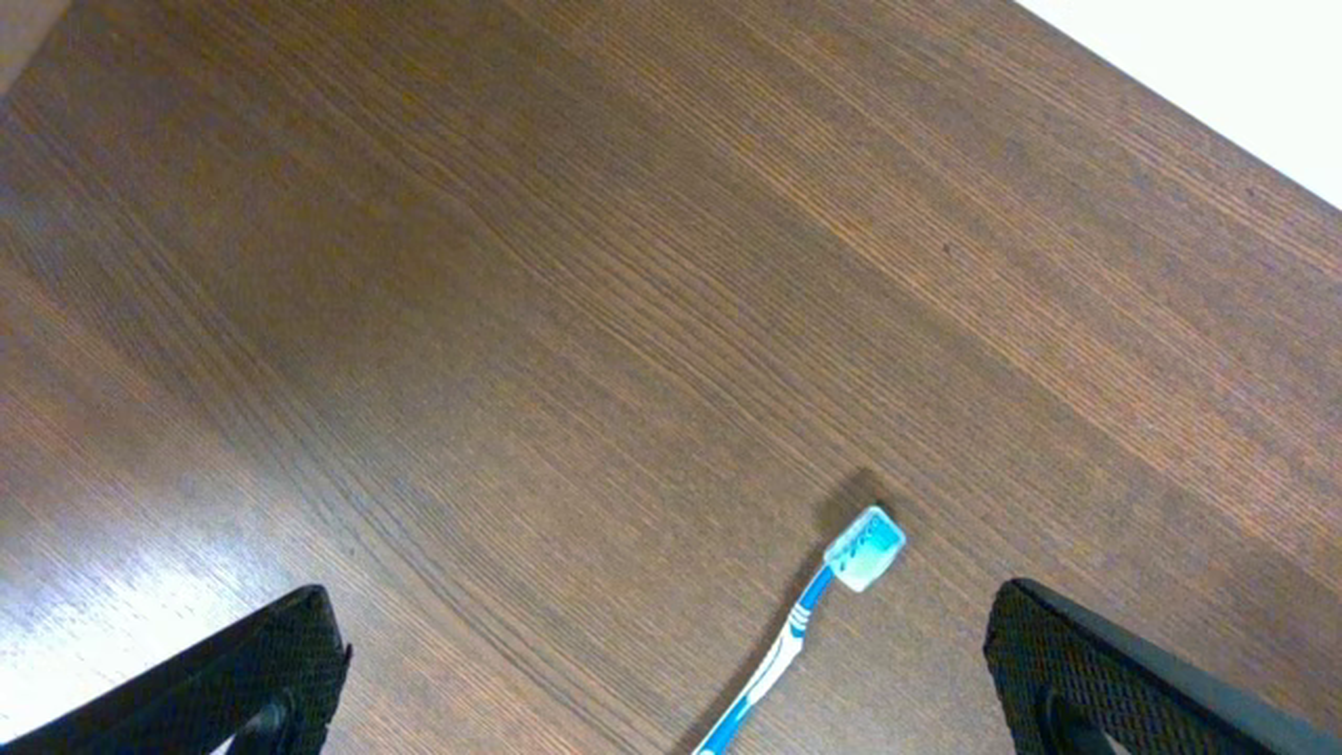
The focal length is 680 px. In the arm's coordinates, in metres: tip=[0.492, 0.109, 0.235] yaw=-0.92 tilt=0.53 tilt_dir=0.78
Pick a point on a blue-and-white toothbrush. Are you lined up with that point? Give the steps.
Blue-and-white toothbrush: pixel (864, 548)
Where the gripper would land: (706, 480)
Error right in the picture ≈ 0.075 m
Error up in the picture ≈ -0.029 m
Picture right, in the arm's axes = (cos(yaw), sin(yaw)) = (cos(-0.92), sin(-0.92)) = (0.606, -0.796)
Picture up, in the arm's axes = (-sin(yaw), cos(yaw)) = (0.796, 0.606)
Move = error right · picture right + error up · picture up = 0.075 · (0.606, -0.796) + (-0.029) · (0.796, 0.606) = (0.022, -0.077) m
Target = tip + move = (0.492, 0.109) + (0.022, -0.077) = (0.514, 0.032) m
Length of the move = √(0.022² + (-0.077)²) = 0.080 m
Lined up (within 0.02 m)? 0.080 ≥ 0.02, so no
